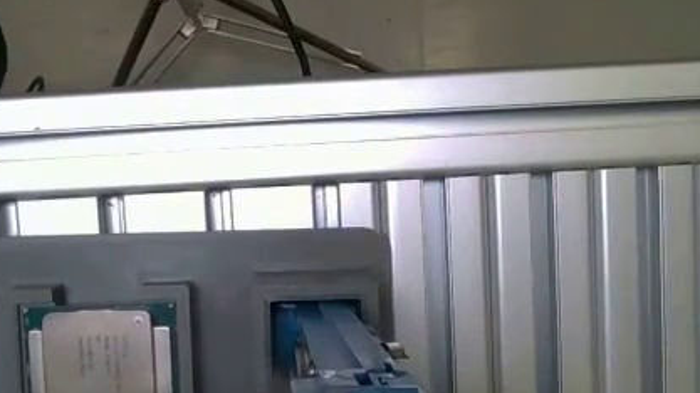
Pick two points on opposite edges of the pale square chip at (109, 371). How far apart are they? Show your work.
Real size ≈ 3.6 cm
Edges: (46, 371), (153, 371)
Size in pixels = 153 - 46 = 107 px
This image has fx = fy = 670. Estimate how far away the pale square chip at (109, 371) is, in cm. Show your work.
Depth = focal length * real size / size in pixels = 670 * 3.6 / 107 = 22.5 cm
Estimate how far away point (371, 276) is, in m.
0.23
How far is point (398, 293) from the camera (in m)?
0.24
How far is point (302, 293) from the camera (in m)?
0.22
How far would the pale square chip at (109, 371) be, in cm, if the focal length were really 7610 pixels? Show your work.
Depth = focal length * real size / size in pixels = 7610 * 3.6 / 107 = 256.0 cm
